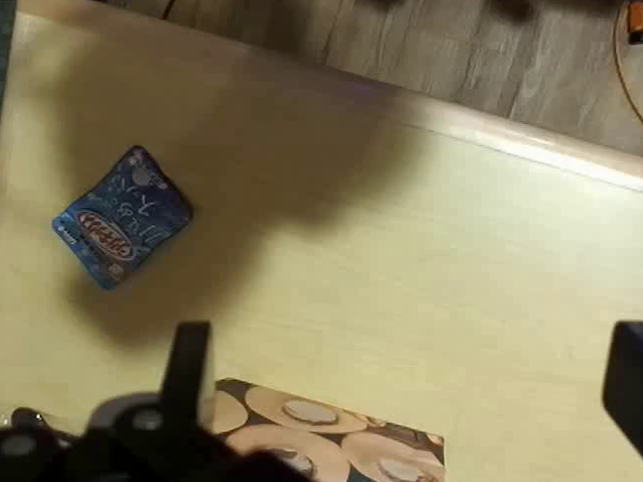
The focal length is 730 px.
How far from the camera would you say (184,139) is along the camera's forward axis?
0.65 meters

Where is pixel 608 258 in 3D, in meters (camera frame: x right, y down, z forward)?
(0.232, 0.015, 0.607)

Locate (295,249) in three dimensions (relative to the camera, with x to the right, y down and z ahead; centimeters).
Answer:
(-2.4, 0.8, 64.8)

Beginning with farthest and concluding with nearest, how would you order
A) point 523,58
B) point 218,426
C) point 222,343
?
point 523,58, point 222,343, point 218,426

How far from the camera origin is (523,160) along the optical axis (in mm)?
601

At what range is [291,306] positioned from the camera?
0.66 m

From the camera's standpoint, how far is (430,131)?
60.9cm

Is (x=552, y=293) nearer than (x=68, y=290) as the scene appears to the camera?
Yes

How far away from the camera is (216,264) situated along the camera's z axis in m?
0.66

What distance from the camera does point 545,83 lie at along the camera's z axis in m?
1.32

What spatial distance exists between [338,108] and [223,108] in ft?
0.33

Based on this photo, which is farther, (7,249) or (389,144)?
(7,249)

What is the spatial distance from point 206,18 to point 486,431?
1.02 m

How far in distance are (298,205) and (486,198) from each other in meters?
0.16

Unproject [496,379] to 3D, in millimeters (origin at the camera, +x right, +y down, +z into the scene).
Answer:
(153, 122, 642)

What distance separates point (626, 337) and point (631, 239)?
1.584 ft

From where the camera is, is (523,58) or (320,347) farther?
(523,58)

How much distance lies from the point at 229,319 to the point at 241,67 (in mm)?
227

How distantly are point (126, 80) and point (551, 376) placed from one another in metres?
0.45

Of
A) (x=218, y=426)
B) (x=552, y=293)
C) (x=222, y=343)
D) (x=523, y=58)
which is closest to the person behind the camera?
(x=218, y=426)

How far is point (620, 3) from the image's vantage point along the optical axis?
4.202 feet

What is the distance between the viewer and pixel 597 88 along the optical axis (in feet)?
4.31

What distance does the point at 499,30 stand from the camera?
1.32 m
